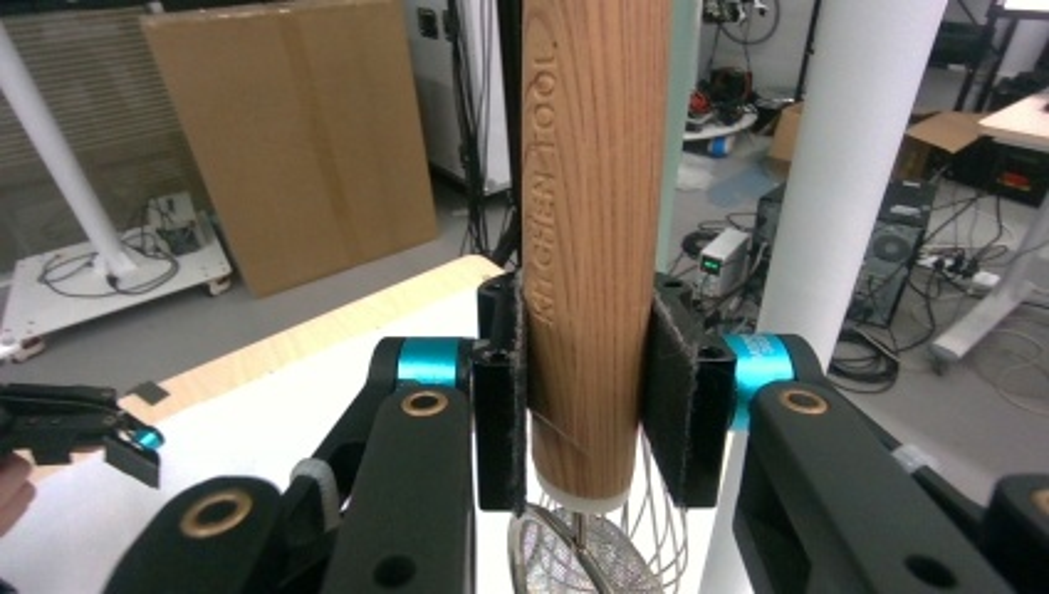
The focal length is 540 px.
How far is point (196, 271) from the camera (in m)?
1.90
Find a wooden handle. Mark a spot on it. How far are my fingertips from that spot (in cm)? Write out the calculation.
Where the fingertips would meet: pixel (567, 327), depth ≈ 11.2 cm
Wooden handle: pixel (595, 40), depth ≈ 7.7 cm
Forward = object depth - fingertip depth = 7.7 - 11.2 = -3.5 cm
Right of the fingertips ≈ 0.1 cm
Down from the fingertips ≈ -4.3 cm
Total distance = √(forward² + right² + down²) = √((-3.5)² + 0.1² + (-4.3)²) = 5.5 cm
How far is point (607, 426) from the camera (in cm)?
9.6
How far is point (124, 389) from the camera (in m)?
1.52
